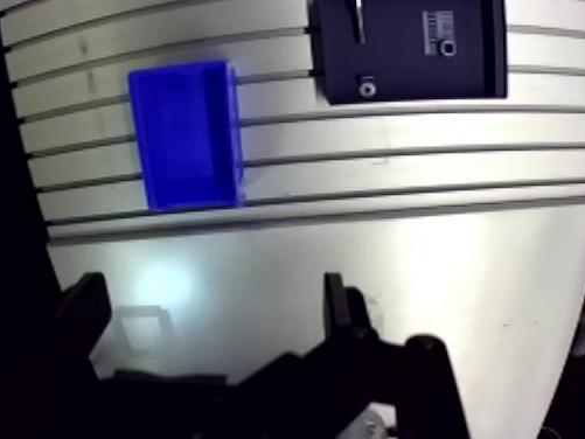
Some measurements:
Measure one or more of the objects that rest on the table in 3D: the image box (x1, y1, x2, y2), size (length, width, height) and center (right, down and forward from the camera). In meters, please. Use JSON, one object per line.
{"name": "blue plastic bin", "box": [128, 61, 243, 210], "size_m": [0.159, 0.109, 0.075], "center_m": [-0.107, -0.090, 0.477]}

